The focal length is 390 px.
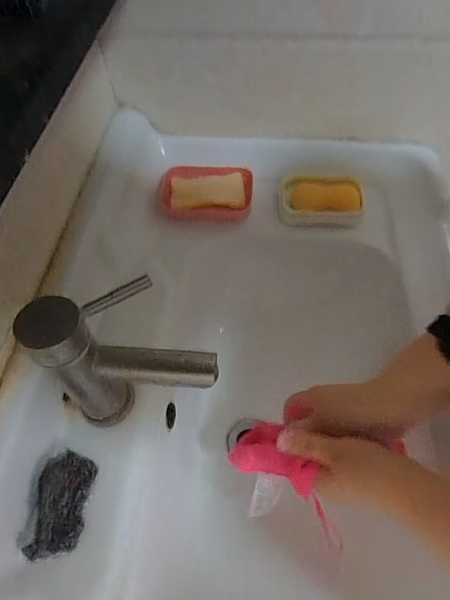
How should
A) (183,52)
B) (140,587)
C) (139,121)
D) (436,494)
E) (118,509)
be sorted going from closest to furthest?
(436,494)
(140,587)
(118,509)
(183,52)
(139,121)

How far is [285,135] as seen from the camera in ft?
1.86

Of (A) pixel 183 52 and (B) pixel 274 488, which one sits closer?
(B) pixel 274 488

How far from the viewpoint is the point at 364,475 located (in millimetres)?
321

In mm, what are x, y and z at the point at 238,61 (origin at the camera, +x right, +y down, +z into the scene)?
(17, -307, 492)

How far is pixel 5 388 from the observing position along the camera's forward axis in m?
0.36

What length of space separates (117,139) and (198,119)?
4.88 inches

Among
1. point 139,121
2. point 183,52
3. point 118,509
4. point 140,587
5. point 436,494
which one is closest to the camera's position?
point 436,494

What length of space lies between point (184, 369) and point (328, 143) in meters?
0.42

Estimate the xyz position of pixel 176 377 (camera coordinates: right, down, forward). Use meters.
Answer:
(-0.039, 0.061, 0.320)

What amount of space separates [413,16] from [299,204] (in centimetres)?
24.6

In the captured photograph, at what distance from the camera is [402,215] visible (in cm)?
52.1

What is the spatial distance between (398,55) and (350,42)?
2.51 inches

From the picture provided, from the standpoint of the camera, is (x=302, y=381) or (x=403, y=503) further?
(x=302, y=381)

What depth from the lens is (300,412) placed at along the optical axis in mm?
387

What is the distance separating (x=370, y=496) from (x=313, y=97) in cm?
47.4

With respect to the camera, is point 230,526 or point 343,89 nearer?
point 230,526

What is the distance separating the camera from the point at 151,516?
427 millimetres

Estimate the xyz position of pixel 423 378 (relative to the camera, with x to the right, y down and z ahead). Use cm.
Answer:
(17.0, 6.7, 33.4)

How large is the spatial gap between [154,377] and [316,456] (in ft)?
0.50

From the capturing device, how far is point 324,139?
566mm

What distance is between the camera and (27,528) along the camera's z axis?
35.2cm

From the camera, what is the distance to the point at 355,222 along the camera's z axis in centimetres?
52.9
